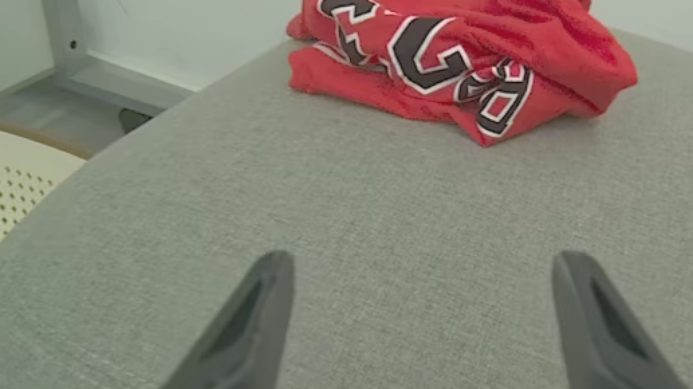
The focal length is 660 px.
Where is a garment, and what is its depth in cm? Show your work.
Pixel: (456, 50)
Endpoints: (290, 56), (624, 47)
Size in the image = sqrt((624 - 290)**2 + (56 - 47)**2) = 334 px
True size ~ 18.0 cm
Depth = focal length * true size / size in the image = 660 * 18.0 / 334 = 35.6 cm
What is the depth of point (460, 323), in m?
0.254
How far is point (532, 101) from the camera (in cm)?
32.8
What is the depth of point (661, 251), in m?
0.287
